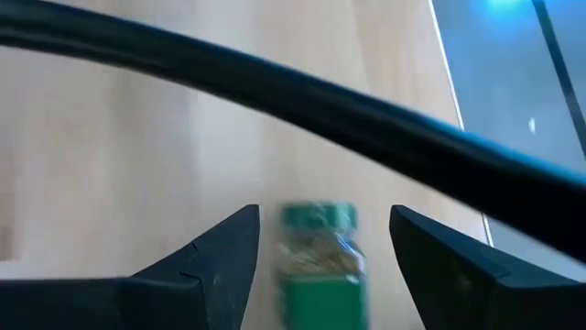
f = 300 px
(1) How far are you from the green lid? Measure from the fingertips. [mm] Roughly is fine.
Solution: 42
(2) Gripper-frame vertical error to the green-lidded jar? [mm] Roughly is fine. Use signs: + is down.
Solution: 39
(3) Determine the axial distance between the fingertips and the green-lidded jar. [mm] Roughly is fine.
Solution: 21
